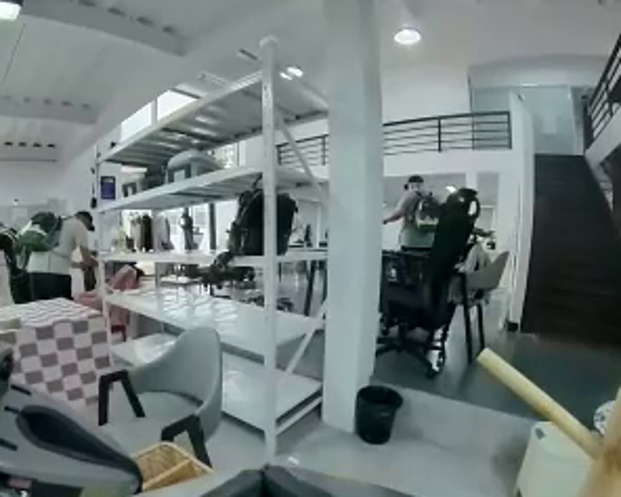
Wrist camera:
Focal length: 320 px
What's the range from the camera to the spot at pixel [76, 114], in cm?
~324.1 cm.
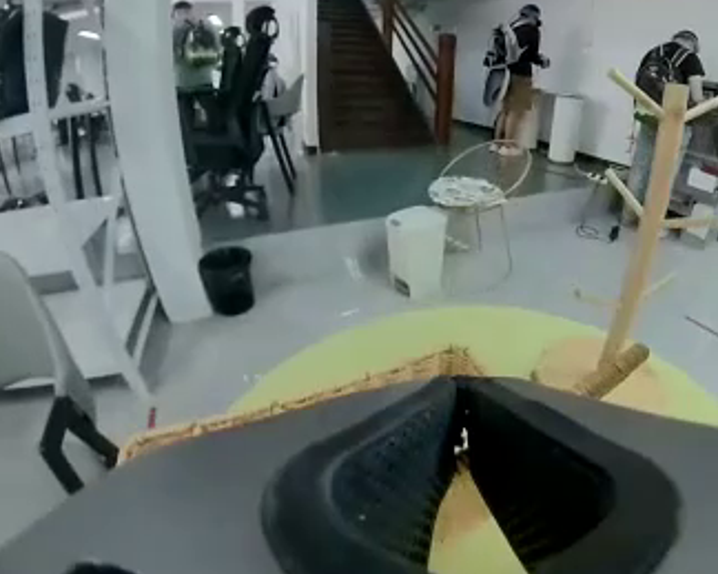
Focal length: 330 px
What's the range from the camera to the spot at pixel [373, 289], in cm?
~183.5 cm.
